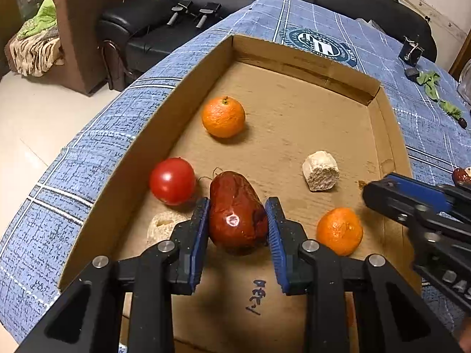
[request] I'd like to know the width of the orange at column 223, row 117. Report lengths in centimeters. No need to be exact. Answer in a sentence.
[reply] The span of the orange at column 223, row 117 from edge to edge is 3 centimeters.
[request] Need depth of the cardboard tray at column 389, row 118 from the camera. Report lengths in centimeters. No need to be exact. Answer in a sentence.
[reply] Looking through the camera, the cardboard tray at column 389, row 118 is about 20 centimeters away.
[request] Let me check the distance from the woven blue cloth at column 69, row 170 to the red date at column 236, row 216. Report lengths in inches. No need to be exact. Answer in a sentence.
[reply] The direct distance between the woven blue cloth at column 69, row 170 and the red date at column 236, row 216 works out to 6 inches.
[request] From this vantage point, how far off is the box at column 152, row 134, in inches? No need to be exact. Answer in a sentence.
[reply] Seen from the camera, the box at column 152, row 134 lies at a depth of 6 inches.
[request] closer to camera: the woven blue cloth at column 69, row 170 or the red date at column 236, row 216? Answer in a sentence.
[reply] Of the red date at column 236, row 216 and the woven blue cloth at column 69, row 170, the one nearer the lens is the red date.
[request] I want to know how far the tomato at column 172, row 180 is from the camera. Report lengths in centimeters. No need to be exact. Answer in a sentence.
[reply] From the viewpoint of this photo, the tomato at column 172, row 180 is 13 centimeters away.
